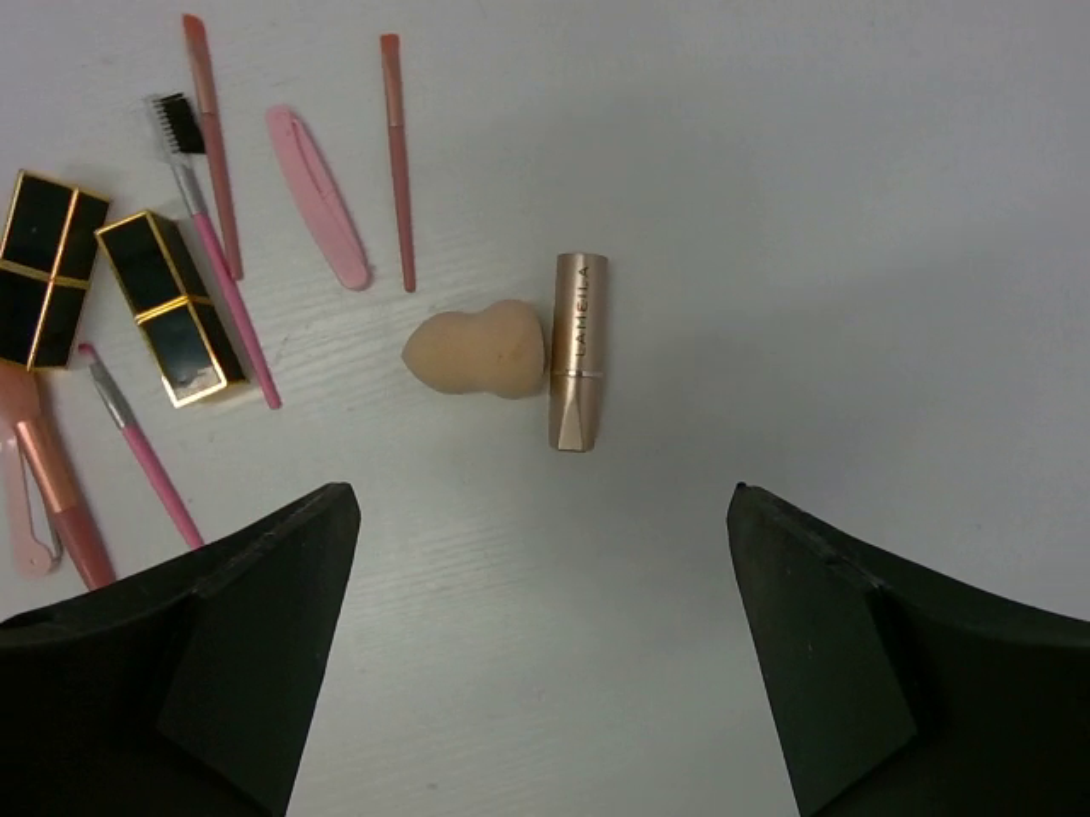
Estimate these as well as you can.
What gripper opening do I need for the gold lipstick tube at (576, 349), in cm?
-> 2.1 centimeters
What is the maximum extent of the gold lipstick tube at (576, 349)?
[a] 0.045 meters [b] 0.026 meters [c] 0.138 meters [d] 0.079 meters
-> [d]
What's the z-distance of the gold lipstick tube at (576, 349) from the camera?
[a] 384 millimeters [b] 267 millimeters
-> [b]
